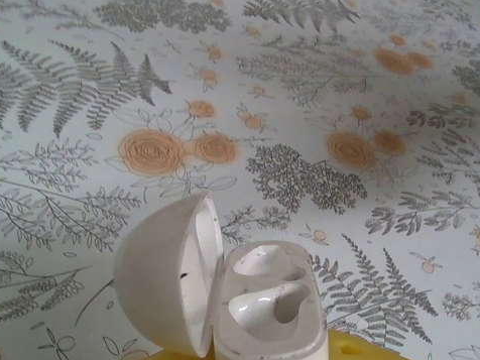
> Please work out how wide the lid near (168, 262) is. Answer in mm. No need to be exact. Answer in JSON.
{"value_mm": 22}
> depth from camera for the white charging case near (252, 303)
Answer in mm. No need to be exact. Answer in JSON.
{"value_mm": 75}
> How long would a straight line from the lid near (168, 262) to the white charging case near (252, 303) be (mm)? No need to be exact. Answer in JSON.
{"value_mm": 19}
